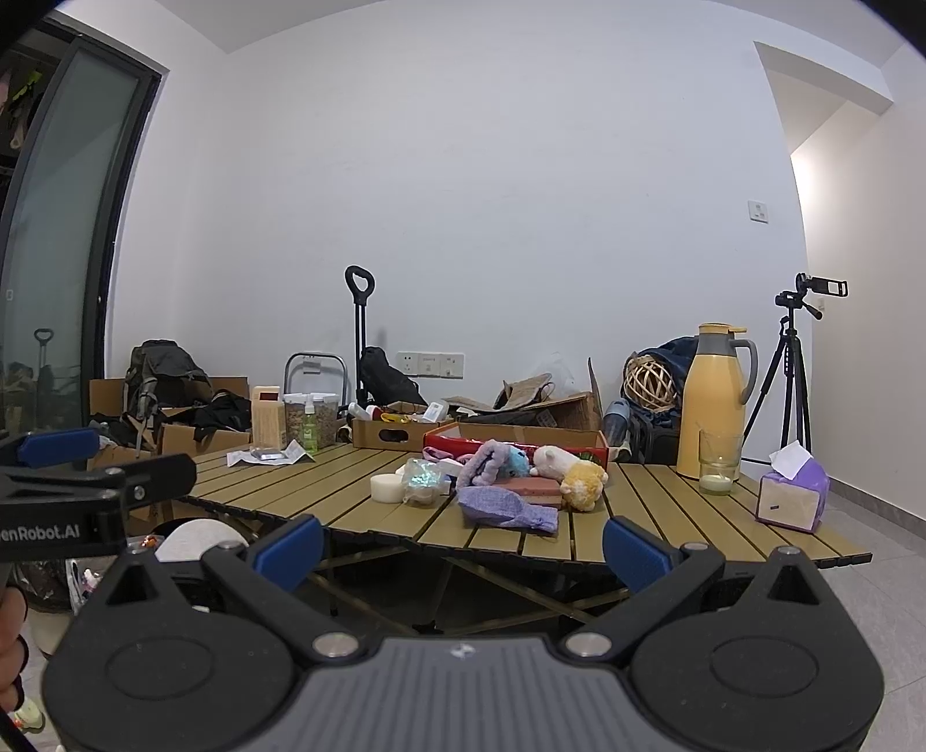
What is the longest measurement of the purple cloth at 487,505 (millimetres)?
129 millimetres
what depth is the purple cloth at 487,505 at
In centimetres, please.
51.9 centimetres
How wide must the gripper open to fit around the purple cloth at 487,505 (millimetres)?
47 millimetres
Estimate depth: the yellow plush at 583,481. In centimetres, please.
57.4 centimetres
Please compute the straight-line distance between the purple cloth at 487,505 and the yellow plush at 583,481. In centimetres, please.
14.8 centimetres
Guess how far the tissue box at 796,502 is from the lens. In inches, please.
17.7 inches
